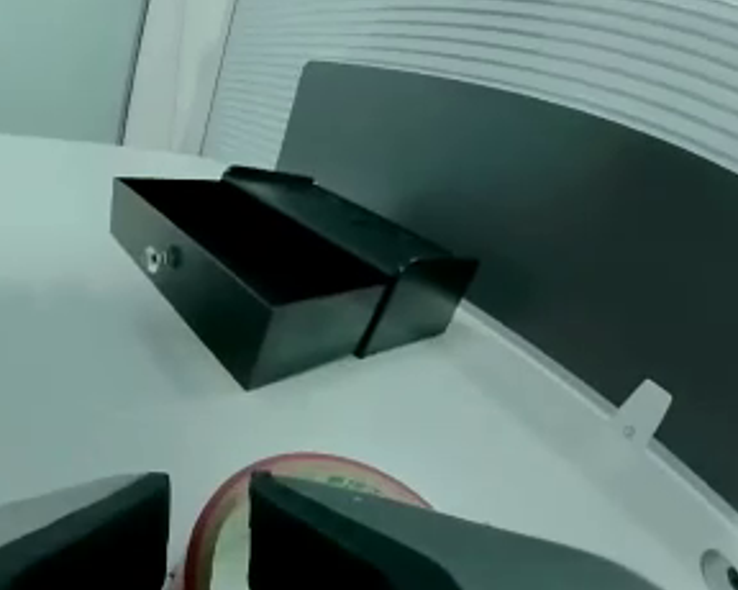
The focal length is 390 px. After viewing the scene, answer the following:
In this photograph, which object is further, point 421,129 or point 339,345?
point 421,129

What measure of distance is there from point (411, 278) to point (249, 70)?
0.74 m

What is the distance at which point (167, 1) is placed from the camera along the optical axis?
126.2 centimetres

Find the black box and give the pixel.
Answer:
(254, 278)

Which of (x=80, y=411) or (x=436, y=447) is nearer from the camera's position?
(x=80, y=411)

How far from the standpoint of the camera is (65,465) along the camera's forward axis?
116 mm

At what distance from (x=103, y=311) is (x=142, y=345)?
42 millimetres

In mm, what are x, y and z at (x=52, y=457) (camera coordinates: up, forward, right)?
(-71, 114, -122)

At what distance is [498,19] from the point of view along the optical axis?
46.9 cm

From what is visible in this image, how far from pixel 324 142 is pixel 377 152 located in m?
0.11

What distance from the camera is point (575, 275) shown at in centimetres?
40.6

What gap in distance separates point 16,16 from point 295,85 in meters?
1.38

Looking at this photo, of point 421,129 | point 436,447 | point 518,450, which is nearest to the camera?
point 436,447

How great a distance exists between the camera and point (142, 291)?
247 mm

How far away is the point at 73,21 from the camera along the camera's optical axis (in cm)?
104.6

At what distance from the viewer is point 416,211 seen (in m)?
0.52

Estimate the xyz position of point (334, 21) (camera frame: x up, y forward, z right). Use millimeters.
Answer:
(491, 626, -30)

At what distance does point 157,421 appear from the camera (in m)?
0.16
